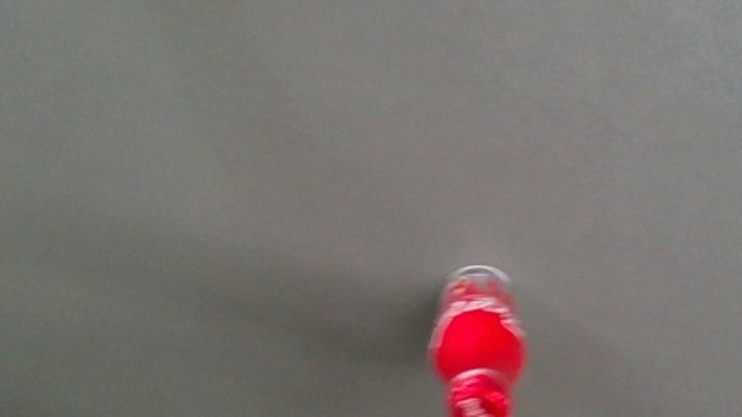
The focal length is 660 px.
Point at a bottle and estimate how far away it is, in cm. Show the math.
Location: (477, 344)
Opposite edges: (432, 365), (523, 340)
Size in pixels = sqrt((523 - 432)^2 + (365 - 340)^2) = 94 px
Physical size ≈ 5.0 cm
Distance = focal length * physical size / size in pixels = 660 * 5.0 / 94 = 35.1 cm
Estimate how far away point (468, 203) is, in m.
0.442
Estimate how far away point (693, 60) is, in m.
0.419
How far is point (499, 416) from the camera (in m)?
0.285
